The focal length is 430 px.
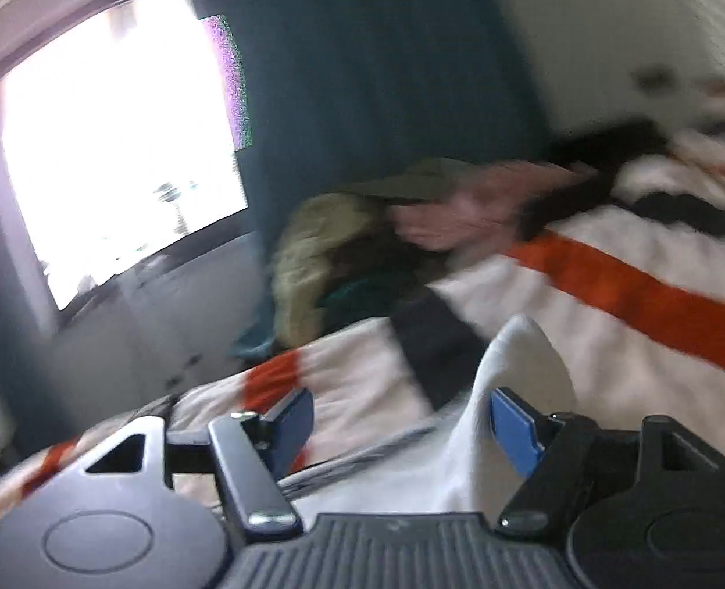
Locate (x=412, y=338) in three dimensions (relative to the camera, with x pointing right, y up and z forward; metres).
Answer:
(0.059, -0.052, 0.508)

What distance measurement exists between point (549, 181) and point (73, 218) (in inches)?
77.22

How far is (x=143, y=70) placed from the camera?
1.60 meters

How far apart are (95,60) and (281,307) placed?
157.9 centimetres

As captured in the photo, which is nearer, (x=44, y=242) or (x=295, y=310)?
(x=295, y=310)

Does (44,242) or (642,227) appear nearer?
(642,227)

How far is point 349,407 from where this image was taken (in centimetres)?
43.7

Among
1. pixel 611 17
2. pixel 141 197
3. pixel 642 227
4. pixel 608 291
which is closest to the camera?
pixel 608 291

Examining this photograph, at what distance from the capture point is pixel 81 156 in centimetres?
162.6

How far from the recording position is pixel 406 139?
1.65 metres

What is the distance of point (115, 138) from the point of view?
1646 millimetres

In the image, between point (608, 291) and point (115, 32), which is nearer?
point (608, 291)

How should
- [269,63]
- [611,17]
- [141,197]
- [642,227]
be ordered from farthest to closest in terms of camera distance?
[141,197] > [269,63] > [611,17] > [642,227]

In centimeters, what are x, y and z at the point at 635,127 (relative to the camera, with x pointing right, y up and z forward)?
(95.5, 60.2, 123.0)

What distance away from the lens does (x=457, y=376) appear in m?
0.40

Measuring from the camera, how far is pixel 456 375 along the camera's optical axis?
15.93 inches

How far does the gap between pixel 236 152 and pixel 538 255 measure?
4.264 ft

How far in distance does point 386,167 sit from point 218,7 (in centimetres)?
101.0

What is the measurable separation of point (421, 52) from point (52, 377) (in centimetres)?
214.8

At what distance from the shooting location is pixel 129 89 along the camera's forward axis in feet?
5.29

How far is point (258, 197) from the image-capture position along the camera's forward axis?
155.5cm

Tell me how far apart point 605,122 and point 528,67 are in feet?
1.71

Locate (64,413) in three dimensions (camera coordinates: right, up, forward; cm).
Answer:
(-135.9, -52.6, 156.2)
